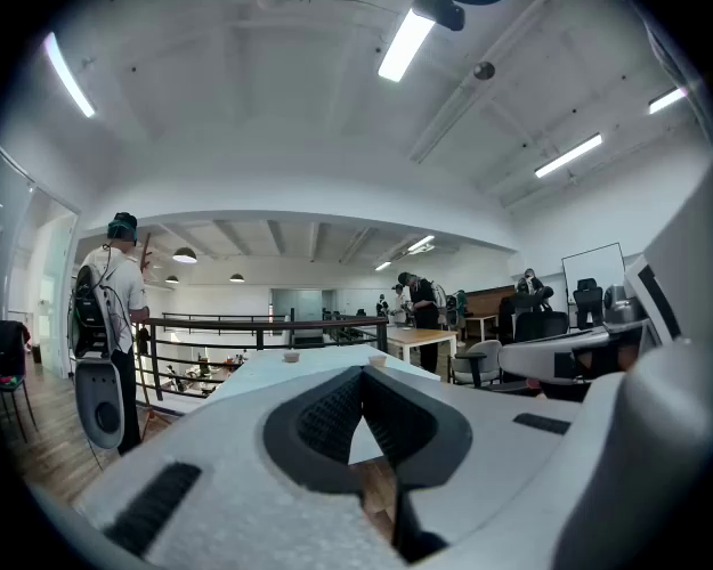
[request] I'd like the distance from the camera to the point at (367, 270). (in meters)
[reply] roughly 6.377 m
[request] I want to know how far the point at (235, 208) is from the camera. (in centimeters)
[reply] roughly 149.5 cm
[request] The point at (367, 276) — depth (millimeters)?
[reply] roughly 6320 mm
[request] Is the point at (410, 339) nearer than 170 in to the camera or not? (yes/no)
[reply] yes
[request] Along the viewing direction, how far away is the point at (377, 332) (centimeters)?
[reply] roughly 193.4 cm
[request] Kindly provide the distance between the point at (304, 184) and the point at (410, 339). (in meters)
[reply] roughly 2.112 m
